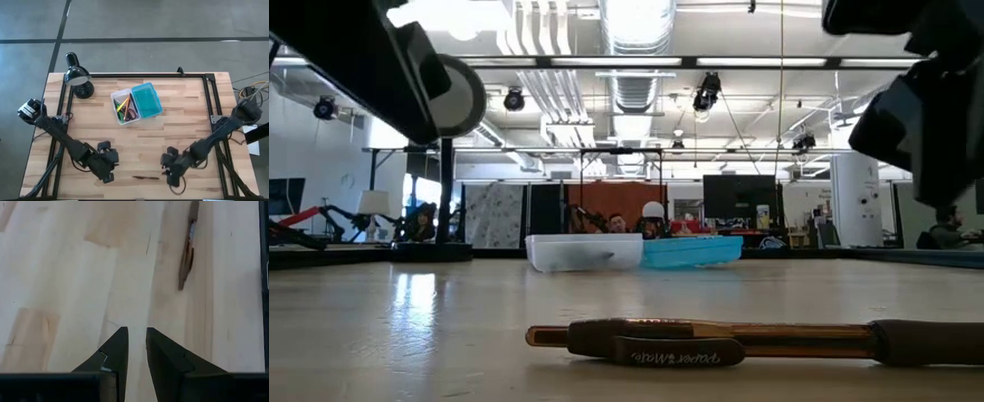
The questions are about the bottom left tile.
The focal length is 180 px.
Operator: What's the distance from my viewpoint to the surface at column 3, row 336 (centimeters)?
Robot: ~17.7 cm
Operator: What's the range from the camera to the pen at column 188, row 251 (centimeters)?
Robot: ~24.2 cm
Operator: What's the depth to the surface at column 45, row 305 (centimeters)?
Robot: ~19.7 cm
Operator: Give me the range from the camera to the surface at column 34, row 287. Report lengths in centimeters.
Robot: ~19.9 cm
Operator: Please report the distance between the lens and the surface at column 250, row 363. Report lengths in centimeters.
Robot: ~22.0 cm
